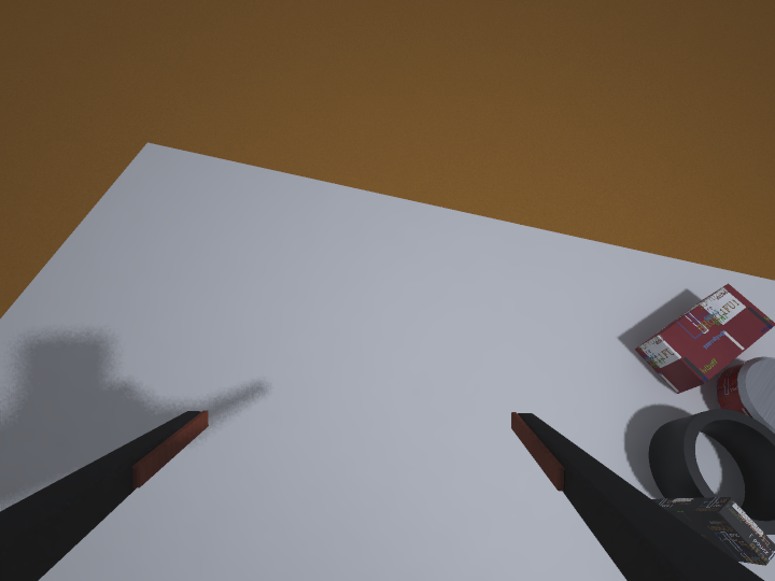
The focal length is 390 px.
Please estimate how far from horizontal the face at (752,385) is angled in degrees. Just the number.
0
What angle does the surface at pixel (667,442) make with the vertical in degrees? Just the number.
0
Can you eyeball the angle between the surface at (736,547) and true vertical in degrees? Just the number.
0
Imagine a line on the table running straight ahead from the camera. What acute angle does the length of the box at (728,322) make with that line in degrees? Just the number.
55
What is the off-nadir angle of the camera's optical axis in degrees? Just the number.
29
